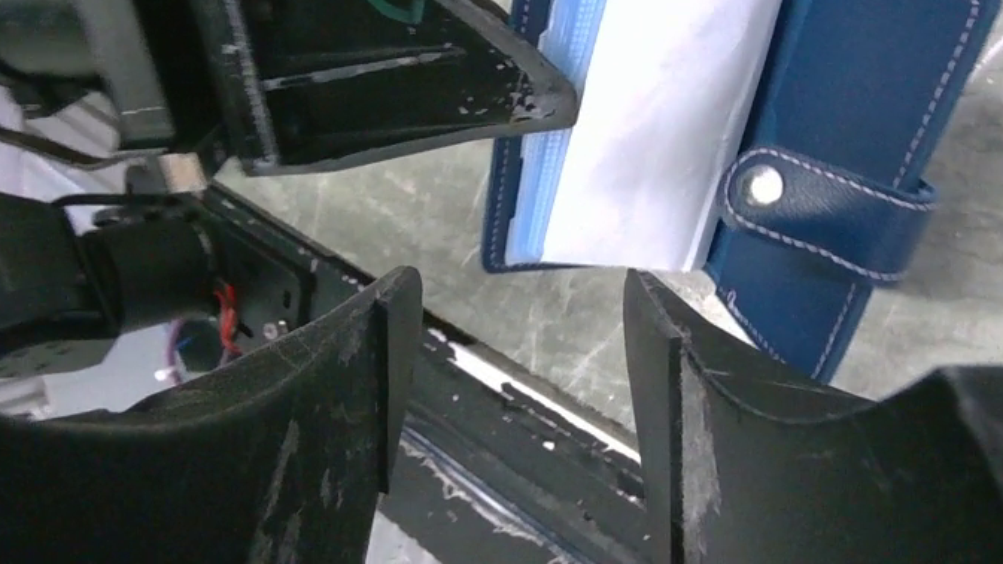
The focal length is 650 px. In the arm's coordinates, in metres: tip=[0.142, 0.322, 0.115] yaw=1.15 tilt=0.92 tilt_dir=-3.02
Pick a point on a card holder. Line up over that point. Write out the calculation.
Card holder: at (880, 35)
Spot straight below the gripper: (629, 248)
Gap right in the picture ~ 0.066 m
Gap up in the picture ~ 0.057 m
Picture right, in the arm's axes = (cos(yaw), sin(yaw)) = (cos(1.15), sin(1.15)) = (0.408, 0.913)
Picture up, in the arm's axes = (-sin(yaw), cos(yaw)) = (-0.913, 0.408)
Move = gap right * picture right + gap up * picture up = 0.066 * (0.408, 0.913) + 0.057 * (-0.913, 0.408) = (-0.025, 0.084) m
Goal = tip + move = (0.142, 0.322) + (-0.025, 0.084) = (0.117, 0.406) m
Length of the move = sqrt((-0.025)**2 + 0.084**2) = 0.088 m
Already lined up (within 0.02 m)? 0.088 >= 0.02, so no
